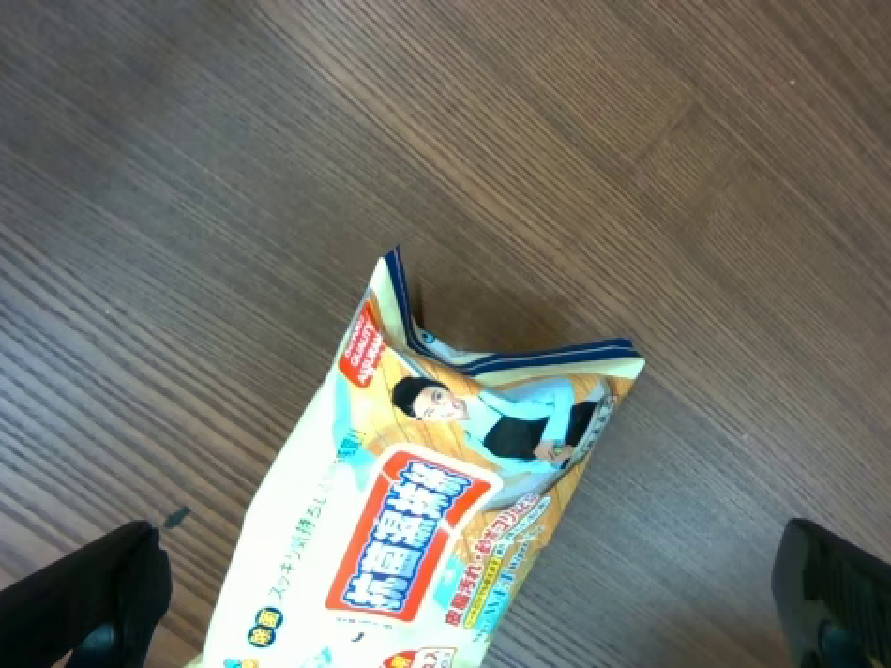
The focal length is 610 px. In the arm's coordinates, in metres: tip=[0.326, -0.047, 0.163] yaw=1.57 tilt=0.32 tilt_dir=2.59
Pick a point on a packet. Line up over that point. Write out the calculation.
Packet: pixel (419, 486)
Spot straight below the gripper: (409, 372)
Offset right in the picture ≈ 0.006 m
Offset up in the picture ≈ -0.055 m
Picture right, in the arm's axes = (cos(yaw), sin(yaw)) = (cos(1.57), sin(1.57)) = (0.001, 1.000)
Picture up, in the arm's axes = (-sin(yaw), cos(yaw)) = (-1.000, 0.001)
Move = offset right × picture right + offset up × picture up = 0.006 × (0.001, 1.000) + (-0.055) × (-1.000, 0.001) = (0.055, 0.006) m
Target = tip + move = (0.326, -0.047) + (0.055, 0.006) = (0.381, -0.041) m
Length of the move = √(0.055² + 0.006²) = 0.055 m
Already lined up (within 0.02 m)? 0.055 ≥ 0.02, so no
